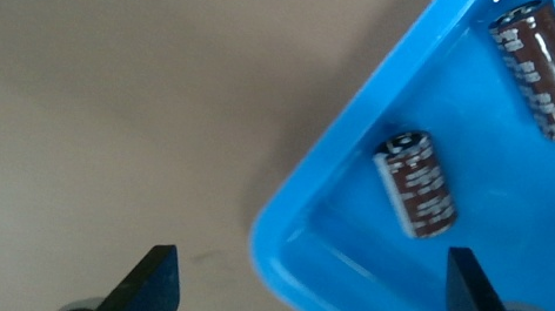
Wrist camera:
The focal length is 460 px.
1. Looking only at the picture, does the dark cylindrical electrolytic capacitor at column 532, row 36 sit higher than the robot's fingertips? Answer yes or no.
yes
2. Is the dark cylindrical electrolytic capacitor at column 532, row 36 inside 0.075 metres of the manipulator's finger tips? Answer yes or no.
no
